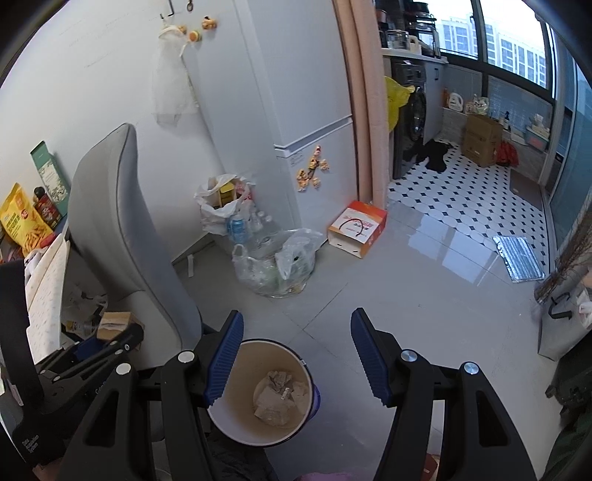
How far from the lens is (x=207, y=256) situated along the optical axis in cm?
128.8

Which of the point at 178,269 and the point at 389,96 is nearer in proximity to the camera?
the point at 389,96

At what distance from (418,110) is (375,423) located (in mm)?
1789

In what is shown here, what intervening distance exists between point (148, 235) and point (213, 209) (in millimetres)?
592

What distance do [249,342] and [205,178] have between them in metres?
0.970

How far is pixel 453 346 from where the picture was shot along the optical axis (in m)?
0.703

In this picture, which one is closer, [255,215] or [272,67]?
[272,67]

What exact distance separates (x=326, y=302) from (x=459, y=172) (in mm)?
1599

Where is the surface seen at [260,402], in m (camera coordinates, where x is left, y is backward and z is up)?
(0.106, -0.567, -0.442)

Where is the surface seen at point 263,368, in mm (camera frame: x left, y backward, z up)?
(92, -588, -327)

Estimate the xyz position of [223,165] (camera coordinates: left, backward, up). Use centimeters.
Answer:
(38.5, -110.8, 47.4)

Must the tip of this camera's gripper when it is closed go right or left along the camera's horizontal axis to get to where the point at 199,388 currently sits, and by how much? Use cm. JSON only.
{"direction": "left", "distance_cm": 3.3}

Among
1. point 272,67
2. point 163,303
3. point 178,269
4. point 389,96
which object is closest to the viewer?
point 163,303

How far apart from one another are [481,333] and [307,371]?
835 mm

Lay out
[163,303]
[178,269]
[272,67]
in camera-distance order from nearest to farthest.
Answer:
[163,303] < [272,67] < [178,269]

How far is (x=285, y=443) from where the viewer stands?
59.5 cm

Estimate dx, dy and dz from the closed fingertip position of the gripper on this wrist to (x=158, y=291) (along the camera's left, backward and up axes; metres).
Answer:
(0.266, -0.249, -0.036)

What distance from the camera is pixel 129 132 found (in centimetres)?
29.4

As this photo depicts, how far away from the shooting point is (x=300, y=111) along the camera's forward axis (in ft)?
2.236

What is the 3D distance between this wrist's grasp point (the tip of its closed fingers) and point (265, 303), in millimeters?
918

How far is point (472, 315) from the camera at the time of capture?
75.7cm

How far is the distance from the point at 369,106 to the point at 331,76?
0.702 feet

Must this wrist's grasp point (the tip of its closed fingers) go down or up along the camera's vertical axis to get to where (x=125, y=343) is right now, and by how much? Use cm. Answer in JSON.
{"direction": "down", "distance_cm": 3.9}

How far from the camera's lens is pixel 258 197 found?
3.508 feet

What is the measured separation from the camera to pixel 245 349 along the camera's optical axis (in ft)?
1.596

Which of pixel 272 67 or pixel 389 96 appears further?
pixel 389 96

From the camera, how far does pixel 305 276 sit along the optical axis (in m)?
0.991
